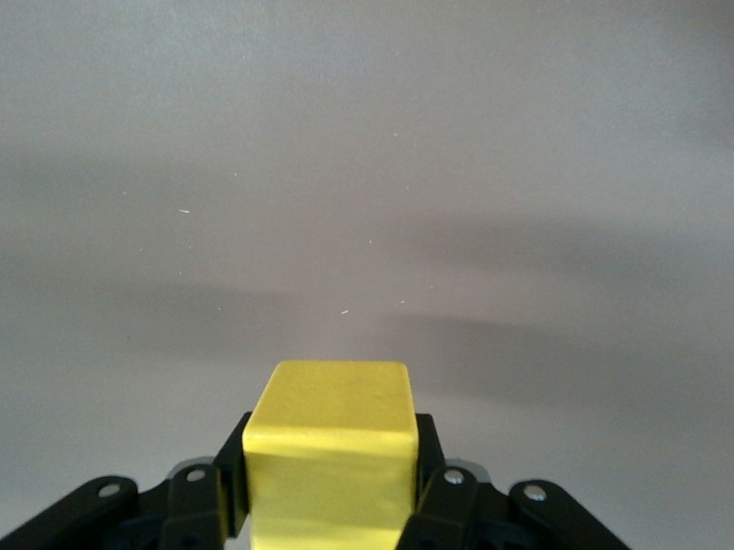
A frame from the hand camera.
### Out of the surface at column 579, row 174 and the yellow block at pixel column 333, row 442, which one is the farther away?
the surface at column 579, row 174

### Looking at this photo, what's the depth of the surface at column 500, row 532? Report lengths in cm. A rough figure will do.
10 centimetres

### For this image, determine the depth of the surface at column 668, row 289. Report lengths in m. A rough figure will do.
0.28 metres

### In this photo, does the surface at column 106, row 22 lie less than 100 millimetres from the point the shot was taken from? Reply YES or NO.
NO

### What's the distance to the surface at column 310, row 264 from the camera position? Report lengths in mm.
293 millimetres

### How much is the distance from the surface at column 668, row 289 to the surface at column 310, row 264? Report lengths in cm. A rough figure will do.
23 centimetres

